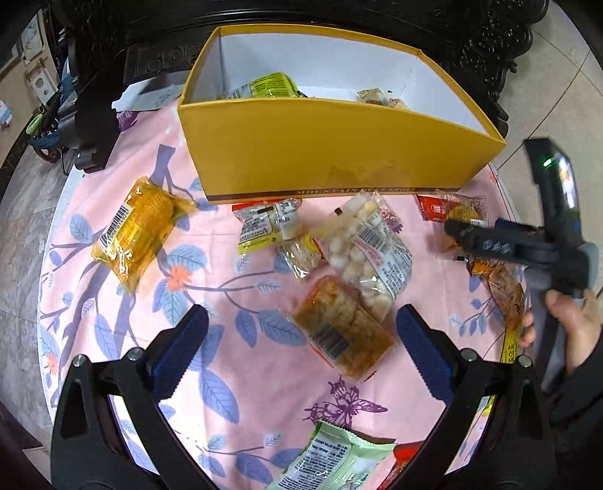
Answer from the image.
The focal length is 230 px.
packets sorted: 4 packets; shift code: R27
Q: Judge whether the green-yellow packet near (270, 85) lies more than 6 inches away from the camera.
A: Yes
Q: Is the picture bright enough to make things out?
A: Yes, it's well lit
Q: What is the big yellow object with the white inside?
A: It is an open box with a few packets in it.
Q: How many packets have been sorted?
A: 4 packets
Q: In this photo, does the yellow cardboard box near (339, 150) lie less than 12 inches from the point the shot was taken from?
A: Yes
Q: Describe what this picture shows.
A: A black gripper is over a table with a patterned pink cloth, where packaged snacks lie around an open box and a person's hand is at the right holding a black device.
